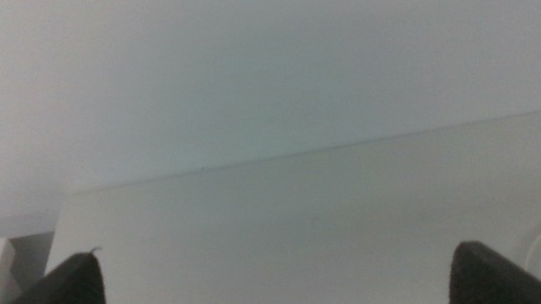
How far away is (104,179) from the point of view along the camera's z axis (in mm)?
699

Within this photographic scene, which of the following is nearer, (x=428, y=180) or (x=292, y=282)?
(x=292, y=282)

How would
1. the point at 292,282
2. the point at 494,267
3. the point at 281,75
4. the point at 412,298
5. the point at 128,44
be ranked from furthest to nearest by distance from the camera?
1. the point at 281,75
2. the point at 128,44
3. the point at 292,282
4. the point at 412,298
5. the point at 494,267

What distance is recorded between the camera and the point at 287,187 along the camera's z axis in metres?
0.661

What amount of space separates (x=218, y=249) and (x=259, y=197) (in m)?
0.089

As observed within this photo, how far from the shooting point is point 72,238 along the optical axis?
2.097ft

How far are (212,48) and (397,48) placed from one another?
208 millimetres

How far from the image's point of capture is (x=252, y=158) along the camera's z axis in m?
0.707

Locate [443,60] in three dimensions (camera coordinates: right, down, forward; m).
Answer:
(0.200, -0.106, 0.658)

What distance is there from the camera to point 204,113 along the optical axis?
660 millimetres

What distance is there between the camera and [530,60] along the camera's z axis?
67.2 cm

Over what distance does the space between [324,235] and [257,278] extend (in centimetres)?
8.6

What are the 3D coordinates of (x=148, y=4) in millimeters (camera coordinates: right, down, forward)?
(-124, -151, 576)

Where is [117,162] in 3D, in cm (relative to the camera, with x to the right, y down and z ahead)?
(-18.6, 1.2, 68.6)

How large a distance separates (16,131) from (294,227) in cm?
33.3

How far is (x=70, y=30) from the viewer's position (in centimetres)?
58.2

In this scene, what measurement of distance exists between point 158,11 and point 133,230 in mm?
242

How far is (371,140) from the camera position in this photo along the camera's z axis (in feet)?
2.329

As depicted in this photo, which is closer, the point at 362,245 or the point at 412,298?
the point at 412,298

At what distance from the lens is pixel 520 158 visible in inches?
25.48

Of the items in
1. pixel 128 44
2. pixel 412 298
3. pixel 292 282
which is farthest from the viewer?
pixel 128 44

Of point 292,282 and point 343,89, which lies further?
point 343,89

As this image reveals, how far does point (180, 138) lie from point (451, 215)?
0.318 meters
